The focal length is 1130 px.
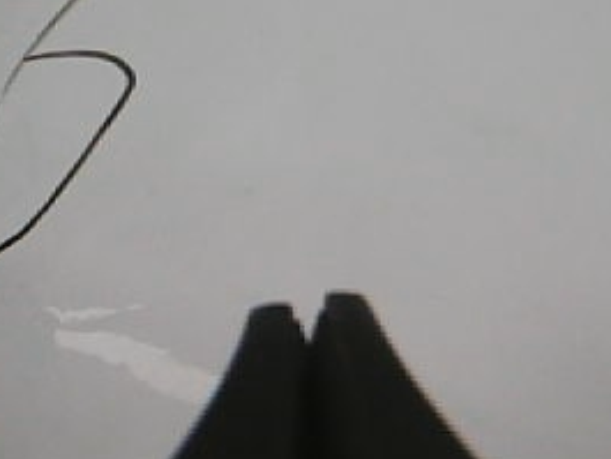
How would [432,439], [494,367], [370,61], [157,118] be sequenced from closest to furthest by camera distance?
[432,439] → [494,367] → [370,61] → [157,118]

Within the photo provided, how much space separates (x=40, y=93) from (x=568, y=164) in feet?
0.554

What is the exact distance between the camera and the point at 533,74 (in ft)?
0.885

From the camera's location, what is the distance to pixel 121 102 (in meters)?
0.331

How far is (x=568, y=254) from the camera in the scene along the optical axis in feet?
0.838

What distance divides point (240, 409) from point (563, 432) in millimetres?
168

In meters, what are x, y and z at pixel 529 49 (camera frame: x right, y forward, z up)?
(0.055, 0.272, 0.044)

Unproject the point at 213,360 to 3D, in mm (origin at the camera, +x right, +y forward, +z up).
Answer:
(-23, 293, -33)

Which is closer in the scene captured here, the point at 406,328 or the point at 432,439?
the point at 432,439

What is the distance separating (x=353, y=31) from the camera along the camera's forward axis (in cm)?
29.8

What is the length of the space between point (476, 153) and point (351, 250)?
3.9 centimetres

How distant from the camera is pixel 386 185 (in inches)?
11.10

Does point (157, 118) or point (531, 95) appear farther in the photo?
point (157, 118)

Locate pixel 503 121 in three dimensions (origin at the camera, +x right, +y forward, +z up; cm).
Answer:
(4.8, 27.1, 2.6)

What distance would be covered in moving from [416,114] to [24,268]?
0.413 ft

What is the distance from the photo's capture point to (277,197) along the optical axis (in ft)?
0.972

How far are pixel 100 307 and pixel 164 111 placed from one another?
0.188ft

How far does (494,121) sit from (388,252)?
41 millimetres

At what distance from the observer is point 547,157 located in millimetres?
263

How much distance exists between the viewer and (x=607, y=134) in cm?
25.8

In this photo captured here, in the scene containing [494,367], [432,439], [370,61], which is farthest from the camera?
[370,61]

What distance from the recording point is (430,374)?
265 millimetres

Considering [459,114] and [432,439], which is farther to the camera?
[459,114]
